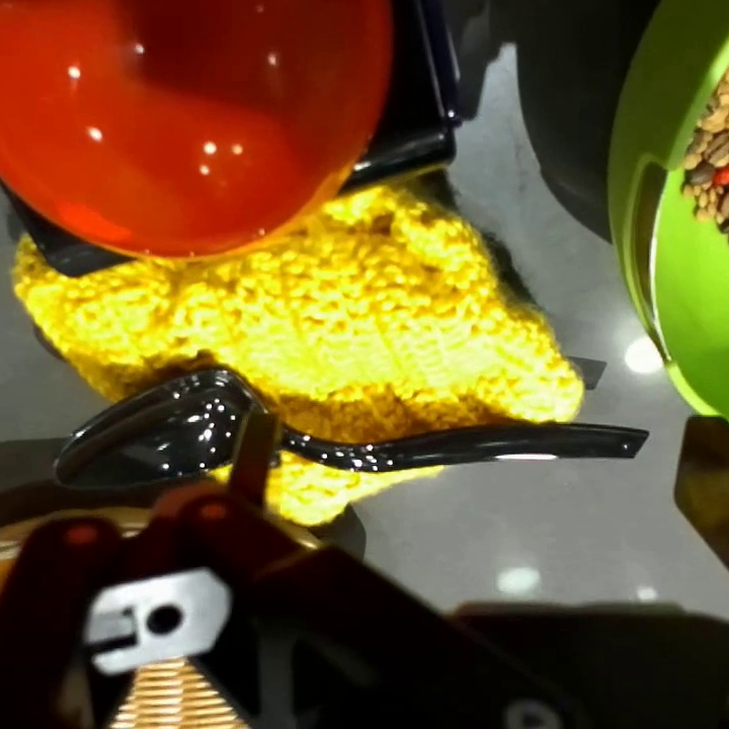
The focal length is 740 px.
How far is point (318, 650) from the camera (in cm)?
8.6
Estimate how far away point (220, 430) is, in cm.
27.4
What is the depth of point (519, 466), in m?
0.364
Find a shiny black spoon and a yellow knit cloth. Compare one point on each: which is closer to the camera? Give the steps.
Shiny black spoon: pixel (163, 436), depth ≈ 26.5 cm
Yellow knit cloth: pixel (360, 317), depth ≈ 23.0 cm
Depths: 23.0 < 26.5
Closer to the camera: yellow knit cloth
